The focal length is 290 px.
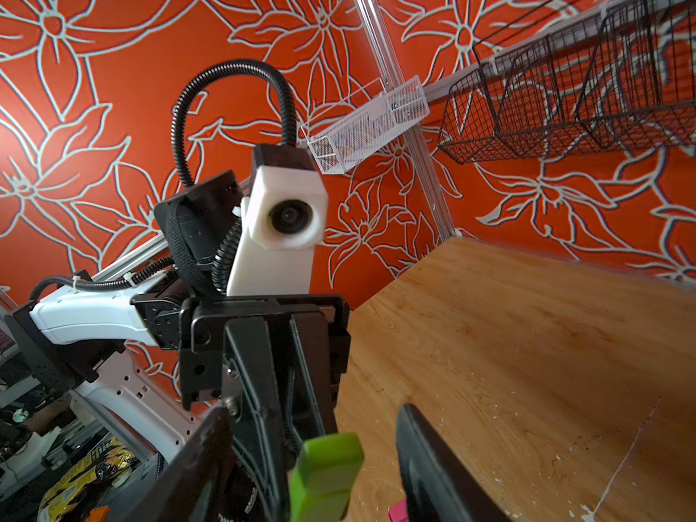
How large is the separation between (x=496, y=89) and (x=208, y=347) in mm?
660

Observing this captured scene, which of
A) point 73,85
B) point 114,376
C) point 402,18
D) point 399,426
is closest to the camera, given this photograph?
point 399,426

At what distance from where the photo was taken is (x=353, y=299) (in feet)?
2.959

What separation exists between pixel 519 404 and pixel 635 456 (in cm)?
11.7

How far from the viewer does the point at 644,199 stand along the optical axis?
52.1 centimetres

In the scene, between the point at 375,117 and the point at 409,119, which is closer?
the point at 375,117

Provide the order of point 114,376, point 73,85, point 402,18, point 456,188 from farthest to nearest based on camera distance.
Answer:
point 456,188
point 402,18
point 73,85
point 114,376

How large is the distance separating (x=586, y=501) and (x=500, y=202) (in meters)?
0.560

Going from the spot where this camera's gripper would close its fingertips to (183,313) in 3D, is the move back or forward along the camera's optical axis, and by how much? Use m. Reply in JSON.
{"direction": "forward", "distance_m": 0.065}

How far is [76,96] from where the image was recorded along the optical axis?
519mm

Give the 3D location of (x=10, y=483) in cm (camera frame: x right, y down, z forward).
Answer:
(-112.1, 69.2, 85.5)

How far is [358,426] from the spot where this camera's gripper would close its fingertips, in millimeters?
500

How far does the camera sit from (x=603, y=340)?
1.624 ft

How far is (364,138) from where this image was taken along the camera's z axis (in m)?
0.630

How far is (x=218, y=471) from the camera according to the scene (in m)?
0.072

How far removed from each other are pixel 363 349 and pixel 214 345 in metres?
0.575

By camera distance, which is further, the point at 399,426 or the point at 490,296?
the point at 490,296

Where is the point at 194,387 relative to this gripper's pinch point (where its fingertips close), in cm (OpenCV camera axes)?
(-8.0, 2.1, 6.8)

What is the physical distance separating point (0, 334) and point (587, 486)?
3.764 ft

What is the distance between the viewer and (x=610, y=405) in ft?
1.383

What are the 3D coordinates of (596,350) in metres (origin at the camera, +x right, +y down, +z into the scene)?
(0.367, 0.125, 0.487)

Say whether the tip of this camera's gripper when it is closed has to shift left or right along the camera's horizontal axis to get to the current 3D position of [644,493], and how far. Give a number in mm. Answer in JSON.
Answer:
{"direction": "right", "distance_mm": 314}

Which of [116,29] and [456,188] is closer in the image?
[116,29]

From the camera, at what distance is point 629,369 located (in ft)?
1.475

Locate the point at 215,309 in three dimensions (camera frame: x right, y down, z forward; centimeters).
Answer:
(-7.6, 2.6, 16.0)

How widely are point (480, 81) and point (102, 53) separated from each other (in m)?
0.749

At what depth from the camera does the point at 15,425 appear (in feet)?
2.888
